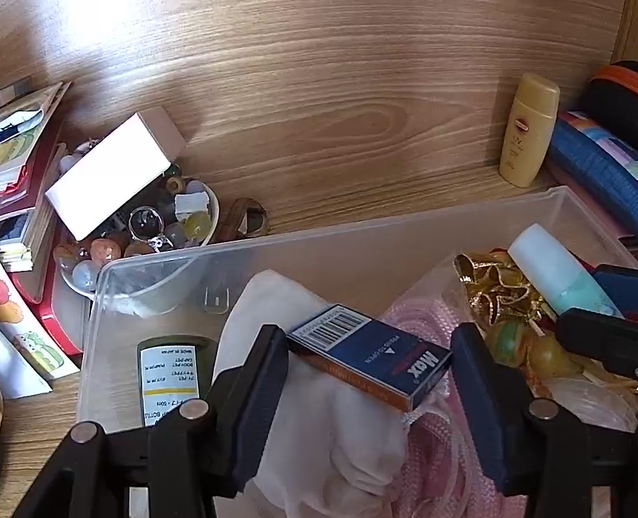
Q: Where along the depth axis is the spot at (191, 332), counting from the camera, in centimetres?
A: 22.3
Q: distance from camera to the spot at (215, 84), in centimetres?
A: 23.7
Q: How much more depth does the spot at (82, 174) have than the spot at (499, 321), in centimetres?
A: 3.7
